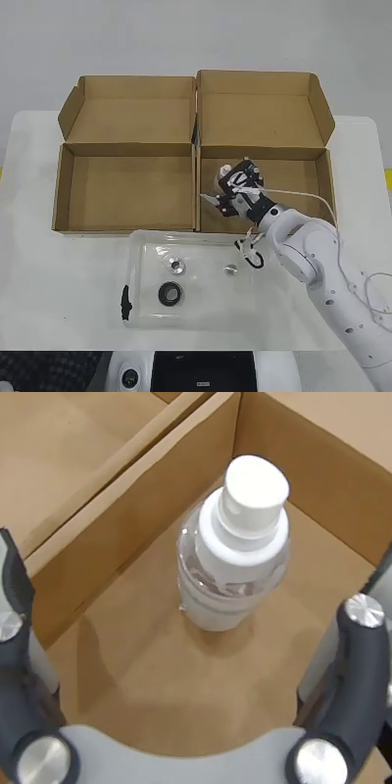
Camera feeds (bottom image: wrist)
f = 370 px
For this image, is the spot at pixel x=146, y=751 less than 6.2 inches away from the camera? No.
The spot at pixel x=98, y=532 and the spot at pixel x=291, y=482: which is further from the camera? the spot at pixel x=291, y=482
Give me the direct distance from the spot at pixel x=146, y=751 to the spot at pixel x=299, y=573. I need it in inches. Roughly 4.9 inches in a straight line.
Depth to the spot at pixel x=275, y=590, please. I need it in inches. It's roughly 8.6 inches from the lens.
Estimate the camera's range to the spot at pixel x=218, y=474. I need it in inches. Approximately 9.3 inches.
